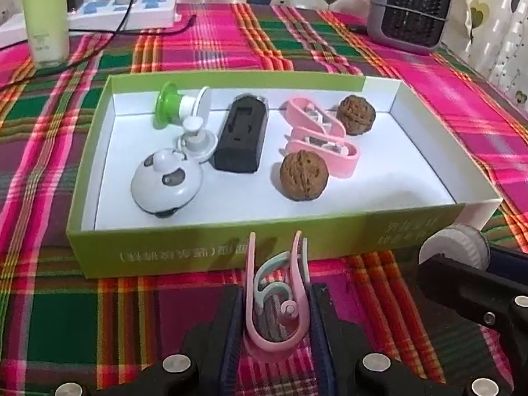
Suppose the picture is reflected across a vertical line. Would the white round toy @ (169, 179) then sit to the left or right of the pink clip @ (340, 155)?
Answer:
Right.
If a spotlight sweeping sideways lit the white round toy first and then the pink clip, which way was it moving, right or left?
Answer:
Right.
